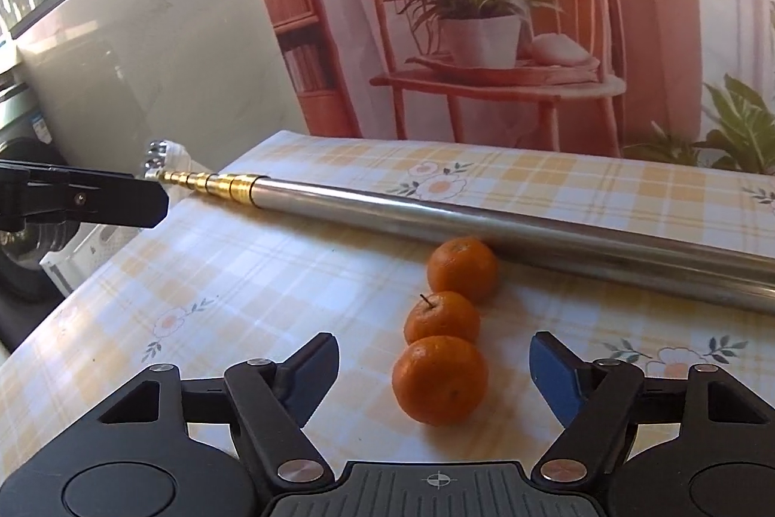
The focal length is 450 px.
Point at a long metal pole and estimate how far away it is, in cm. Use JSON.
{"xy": [708, 274], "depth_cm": 18.5}
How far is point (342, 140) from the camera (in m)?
0.508
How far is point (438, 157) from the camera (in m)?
0.400
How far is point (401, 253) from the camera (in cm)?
29.0
